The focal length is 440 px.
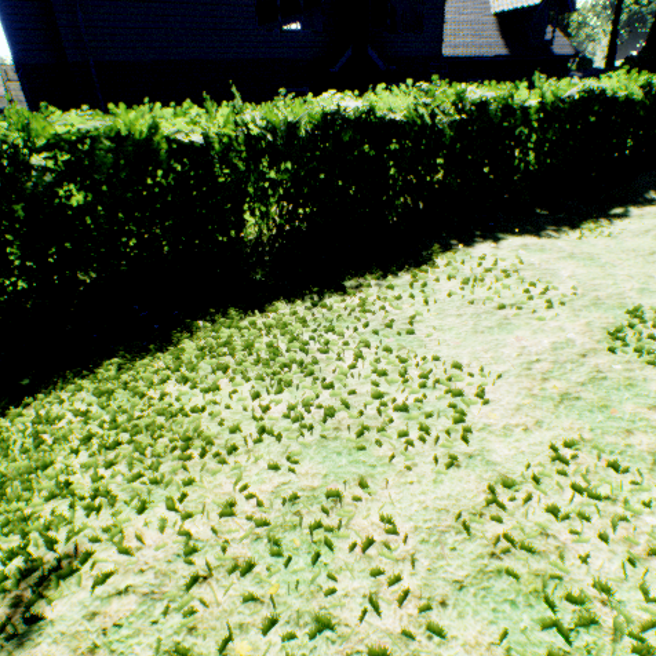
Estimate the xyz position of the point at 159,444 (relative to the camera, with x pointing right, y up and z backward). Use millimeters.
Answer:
(-1375, -952, -3522)

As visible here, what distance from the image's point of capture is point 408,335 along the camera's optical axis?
5.07 m

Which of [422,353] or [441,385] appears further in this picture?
[422,353]

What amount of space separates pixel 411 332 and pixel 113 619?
3764 mm

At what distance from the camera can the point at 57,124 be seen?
17.8 ft

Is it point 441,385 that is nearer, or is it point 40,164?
point 441,385

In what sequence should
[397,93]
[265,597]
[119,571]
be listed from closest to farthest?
[265,597], [119,571], [397,93]

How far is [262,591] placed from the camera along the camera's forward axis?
8.20ft

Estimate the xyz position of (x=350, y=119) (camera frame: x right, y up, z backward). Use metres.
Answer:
(0.36, 3.39, -7.28)

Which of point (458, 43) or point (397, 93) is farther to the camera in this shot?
point (458, 43)

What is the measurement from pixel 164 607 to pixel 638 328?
5.12 m

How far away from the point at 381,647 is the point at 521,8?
28.3 m

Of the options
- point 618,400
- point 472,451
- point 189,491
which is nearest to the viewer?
point 189,491

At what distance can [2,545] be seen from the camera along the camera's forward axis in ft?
9.59

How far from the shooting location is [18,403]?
14.0 feet

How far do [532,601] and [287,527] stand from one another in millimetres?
1472

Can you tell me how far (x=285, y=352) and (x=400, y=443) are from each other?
70.4 inches

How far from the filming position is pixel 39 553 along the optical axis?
284 centimetres

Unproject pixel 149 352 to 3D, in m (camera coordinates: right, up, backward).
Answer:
(-2.07, -0.29, -5.03)

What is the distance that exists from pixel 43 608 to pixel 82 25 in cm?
1525

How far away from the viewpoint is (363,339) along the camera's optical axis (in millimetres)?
4992

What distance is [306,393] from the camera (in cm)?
417

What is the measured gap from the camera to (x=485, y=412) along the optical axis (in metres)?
3.81
